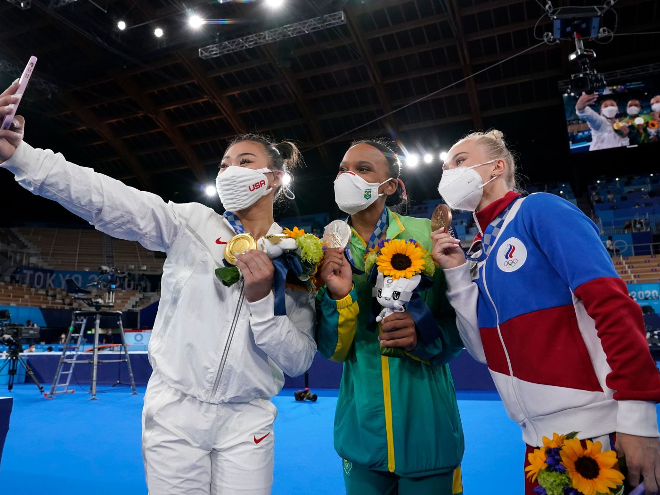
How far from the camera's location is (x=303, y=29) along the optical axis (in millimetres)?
15173

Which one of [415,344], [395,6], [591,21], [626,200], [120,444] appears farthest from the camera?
[626,200]

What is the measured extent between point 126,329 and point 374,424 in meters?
18.0

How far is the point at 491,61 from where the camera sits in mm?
17593

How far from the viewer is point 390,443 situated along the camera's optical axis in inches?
67.0

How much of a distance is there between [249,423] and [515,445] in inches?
126

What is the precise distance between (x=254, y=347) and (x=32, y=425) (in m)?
5.05

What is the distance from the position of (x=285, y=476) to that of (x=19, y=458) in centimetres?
247

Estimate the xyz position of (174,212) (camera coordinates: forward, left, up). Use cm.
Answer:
(191, 66, 15)

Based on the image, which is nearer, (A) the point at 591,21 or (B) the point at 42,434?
(B) the point at 42,434

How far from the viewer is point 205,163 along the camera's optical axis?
23.2 m

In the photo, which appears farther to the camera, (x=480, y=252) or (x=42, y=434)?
(x=42, y=434)

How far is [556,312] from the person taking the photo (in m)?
1.43

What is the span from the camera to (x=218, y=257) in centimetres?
186

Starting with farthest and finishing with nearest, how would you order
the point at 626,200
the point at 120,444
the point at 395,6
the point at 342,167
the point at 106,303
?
the point at 626,200, the point at 395,6, the point at 106,303, the point at 120,444, the point at 342,167

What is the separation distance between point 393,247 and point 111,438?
4257mm

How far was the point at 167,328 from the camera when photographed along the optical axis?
1788 mm

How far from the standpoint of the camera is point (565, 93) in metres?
16.8

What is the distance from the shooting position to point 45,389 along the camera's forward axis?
8625 millimetres

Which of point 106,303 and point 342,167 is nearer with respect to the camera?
point 342,167

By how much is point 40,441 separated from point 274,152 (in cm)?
424

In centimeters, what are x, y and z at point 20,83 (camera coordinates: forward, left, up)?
(151, 102, 54)

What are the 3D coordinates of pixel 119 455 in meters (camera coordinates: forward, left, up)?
(4.00, 1.85, -1.83)
